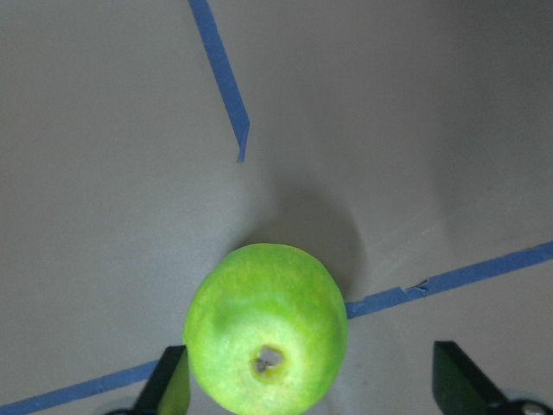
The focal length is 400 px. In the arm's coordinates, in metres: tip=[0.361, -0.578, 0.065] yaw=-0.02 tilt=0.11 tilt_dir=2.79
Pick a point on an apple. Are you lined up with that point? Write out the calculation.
Apple: pixel (266, 328)
Going straight down, the gripper lands at: (308, 347)
Offset right in the image ≈ -0.016 m
Offset up in the image ≈ 0.008 m
Image right, in the arm's axes = (cos(yaw), sin(yaw)) = (cos(-0.02), sin(-0.02)) = (1.000, -0.020)
Image up, in the arm's axes = (-sin(yaw), cos(yaw)) = (0.020, 1.000)
Move = offset right × image right + offset up × image up = -0.016 × (1.000, -0.020) + 0.008 × (0.020, 1.000) = (-0.016, 0.008) m
New position = tip + move = (0.361, -0.578) + (-0.016, 0.008) = (0.345, -0.570) m
Distance to move = √((-0.016)² + 0.008²) = 0.018 m
Lined up (within 0.02 m)? 0.018 < 0.02, so yes
